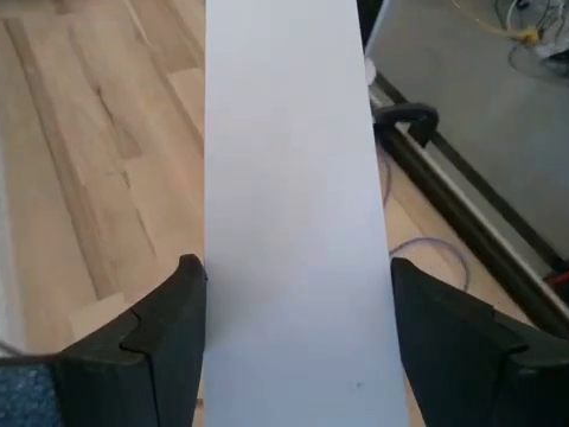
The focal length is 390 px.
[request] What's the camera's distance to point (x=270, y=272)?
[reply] Approx. 4.2 inches.
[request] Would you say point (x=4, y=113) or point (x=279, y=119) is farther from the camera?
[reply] Point (x=4, y=113).
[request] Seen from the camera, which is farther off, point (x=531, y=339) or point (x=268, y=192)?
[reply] Point (x=268, y=192).
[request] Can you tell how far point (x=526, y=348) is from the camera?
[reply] Approx. 2.5 inches.
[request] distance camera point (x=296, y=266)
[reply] Approx. 4.2 inches.
